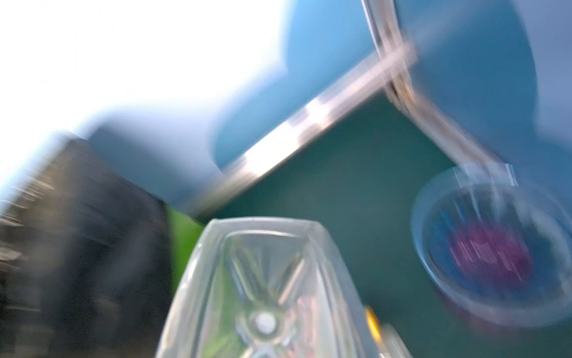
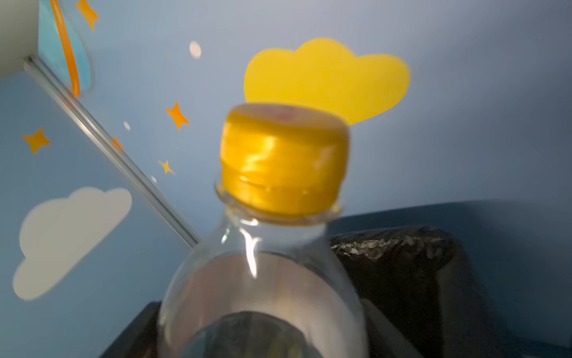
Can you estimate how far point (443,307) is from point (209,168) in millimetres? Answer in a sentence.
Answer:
The distance from point (209,168) to point (443,307) is 433 mm.
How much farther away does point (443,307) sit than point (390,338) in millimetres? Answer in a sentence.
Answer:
The difference in camera distance, point (443,307) minus point (390,338), is 169 mm.
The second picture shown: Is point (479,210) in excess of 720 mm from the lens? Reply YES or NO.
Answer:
NO
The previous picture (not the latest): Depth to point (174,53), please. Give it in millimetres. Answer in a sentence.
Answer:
The camera is separated from point (174,53) by 389 mm.
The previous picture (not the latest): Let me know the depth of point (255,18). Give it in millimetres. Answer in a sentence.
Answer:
The camera sees point (255,18) at a depth of 401 mm.
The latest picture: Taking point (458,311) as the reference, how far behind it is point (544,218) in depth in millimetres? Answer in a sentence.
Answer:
The distance from the camera to point (544,218) minus the distance to point (458,311) comes out to 79 mm.
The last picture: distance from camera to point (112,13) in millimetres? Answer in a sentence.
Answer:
The distance between the lens and point (112,13) is 394 mm.
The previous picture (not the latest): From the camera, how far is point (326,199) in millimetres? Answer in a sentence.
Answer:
The camera depth at point (326,199) is 538 mm.
